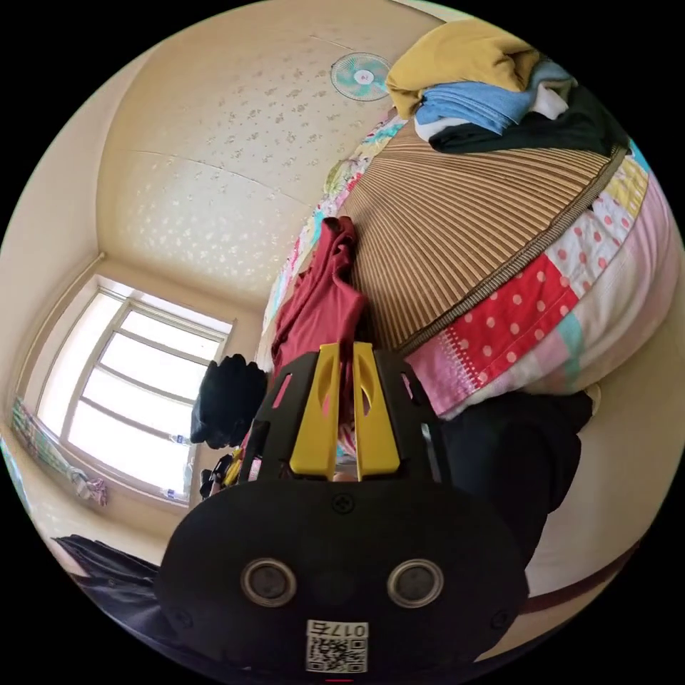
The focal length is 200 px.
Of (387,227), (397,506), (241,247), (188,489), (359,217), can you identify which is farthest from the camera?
(241,247)

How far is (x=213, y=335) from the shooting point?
6.738 feet

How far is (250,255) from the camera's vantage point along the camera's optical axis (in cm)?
172.9

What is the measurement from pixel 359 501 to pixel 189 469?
1992 mm

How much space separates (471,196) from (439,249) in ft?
0.308

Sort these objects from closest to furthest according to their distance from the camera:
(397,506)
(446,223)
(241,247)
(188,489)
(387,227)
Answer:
(397,506) → (446,223) → (387,227) → (188,489) → (241,247)

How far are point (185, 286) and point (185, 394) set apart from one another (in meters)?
1.253

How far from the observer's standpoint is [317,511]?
1.70 inches

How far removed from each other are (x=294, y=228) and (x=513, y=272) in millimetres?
1859

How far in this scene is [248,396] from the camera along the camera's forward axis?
78.6cm

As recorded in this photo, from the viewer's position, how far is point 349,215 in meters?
0.615

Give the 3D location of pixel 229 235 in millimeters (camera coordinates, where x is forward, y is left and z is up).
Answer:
(1526, 1075, 1066)

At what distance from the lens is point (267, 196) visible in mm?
1306

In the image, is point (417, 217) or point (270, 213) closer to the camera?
point (417, 217)

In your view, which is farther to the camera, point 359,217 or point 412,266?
point 359,217

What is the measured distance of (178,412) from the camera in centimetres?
144.6

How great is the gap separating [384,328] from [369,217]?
0.366 meters

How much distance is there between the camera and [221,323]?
6.574ft

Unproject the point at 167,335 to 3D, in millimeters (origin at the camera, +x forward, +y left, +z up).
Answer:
(1722, 1973, 164)

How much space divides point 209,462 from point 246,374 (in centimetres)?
117.3

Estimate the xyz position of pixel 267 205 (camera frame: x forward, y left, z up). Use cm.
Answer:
(136.6, 64.9, 121.8)

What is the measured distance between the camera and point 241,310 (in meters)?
2.169

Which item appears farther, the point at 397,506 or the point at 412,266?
the point at 412,266
